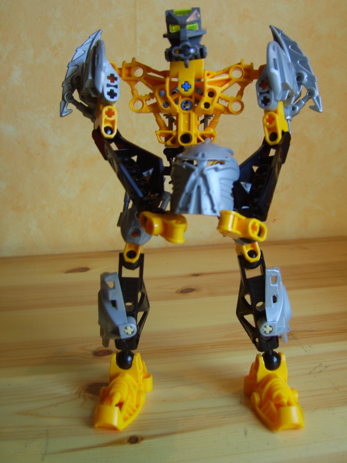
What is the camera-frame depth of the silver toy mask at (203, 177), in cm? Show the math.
Opposite edges: (207, 138), (206, 215)
True span across the view ≈ 3.5 cm
Apparent span = √((207 − 206)² + (215 − 138)²) = 77 px
Focal length ≈ 580 px
Distance from the camera = focal length × true span / apparent span = 580 × 3.5 / 77 = 26.4 cm
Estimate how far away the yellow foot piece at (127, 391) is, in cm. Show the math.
Opposite edges: (138, 353), (114, 428)
True span across the view ≈ 4.0 cm
Apparent span = √((138 − 114)² + (428 − 353)²) = 79 px
Distance from the camera = focal length × true span / apparent span = 580 × 4.0 / 79 = 29.4 cm
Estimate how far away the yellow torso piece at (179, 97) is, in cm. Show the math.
Opposite edges: (118, 72), (259, 73)
True span across the view ≈ 7.1 cm
Apparent span = √((259 − 118)² + (73 − 72)²) = 141 px
Distance from the camera = focal length × true span / apparent span = 580 × 7.1 / 141 = 29.2 cm
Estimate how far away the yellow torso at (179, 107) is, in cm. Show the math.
Opposite edges: (117, 71), (258, 73)
True span across the view ≈ 7.1 cm
Apparent span = √((258 − 117)² + (73 − 71)²) = 141 px
Distance from the camera = focal length × true span / apparent span = 580 × 7.1 / 141 = 29.2 cm
